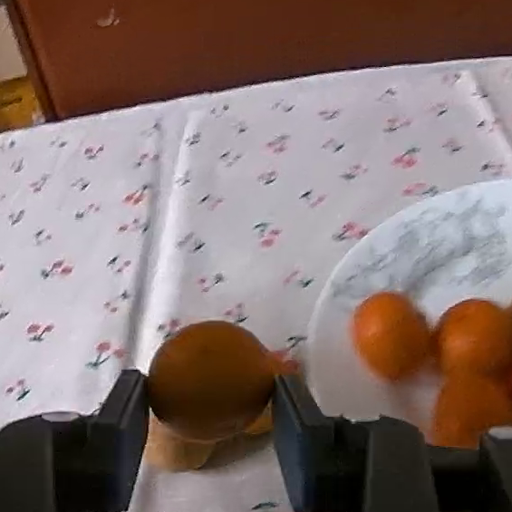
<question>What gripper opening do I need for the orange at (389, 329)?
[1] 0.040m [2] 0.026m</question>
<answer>[2]</answer>
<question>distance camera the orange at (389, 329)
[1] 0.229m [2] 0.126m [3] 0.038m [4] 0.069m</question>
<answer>[1]</answer>
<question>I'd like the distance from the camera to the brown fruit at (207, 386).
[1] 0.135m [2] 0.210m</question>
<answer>[1]</answer>
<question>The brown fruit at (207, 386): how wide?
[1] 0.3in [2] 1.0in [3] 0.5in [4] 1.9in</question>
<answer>[2]</answer>
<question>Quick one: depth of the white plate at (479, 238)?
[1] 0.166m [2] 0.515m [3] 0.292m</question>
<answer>[3]</answer>
